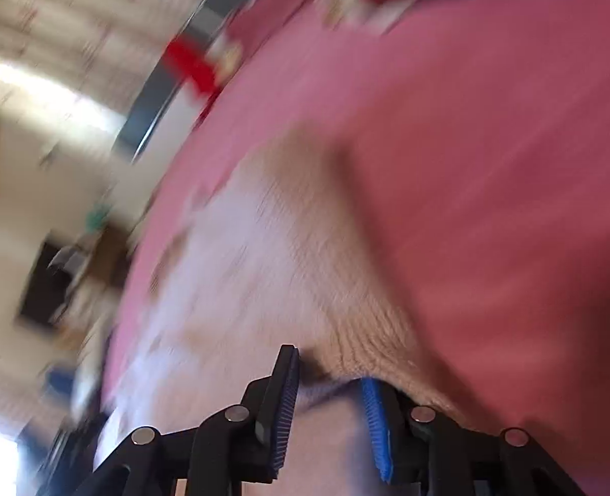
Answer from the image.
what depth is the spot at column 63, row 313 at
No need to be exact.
156 cm.
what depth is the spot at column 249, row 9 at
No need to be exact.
117 cm.
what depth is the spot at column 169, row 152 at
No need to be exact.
172 cm.
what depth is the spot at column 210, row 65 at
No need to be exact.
137 cm.
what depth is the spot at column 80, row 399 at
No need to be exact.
108 cm.
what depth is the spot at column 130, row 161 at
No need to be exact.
172 cm.
